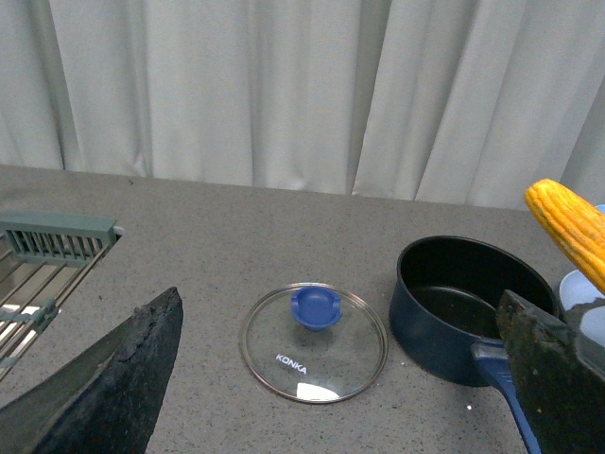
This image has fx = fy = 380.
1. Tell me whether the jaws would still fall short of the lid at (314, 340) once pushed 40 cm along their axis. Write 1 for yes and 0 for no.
0
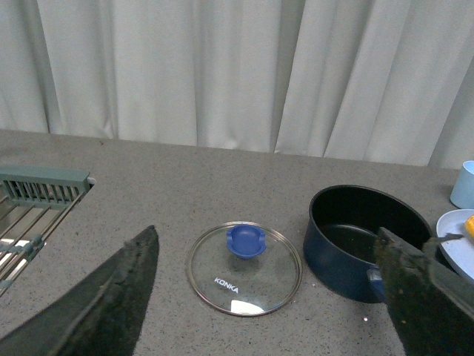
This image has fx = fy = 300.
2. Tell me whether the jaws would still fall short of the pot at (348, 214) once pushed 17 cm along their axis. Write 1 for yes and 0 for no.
1
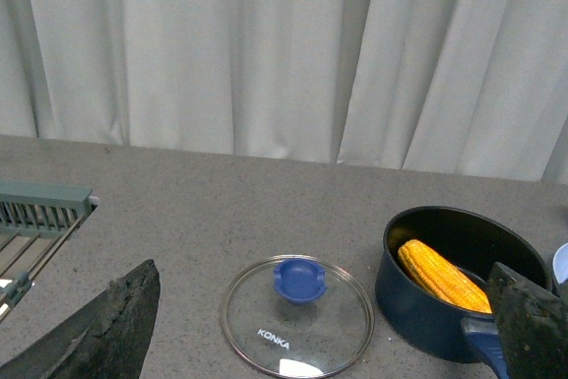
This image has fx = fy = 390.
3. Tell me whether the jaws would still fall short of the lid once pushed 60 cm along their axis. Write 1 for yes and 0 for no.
0
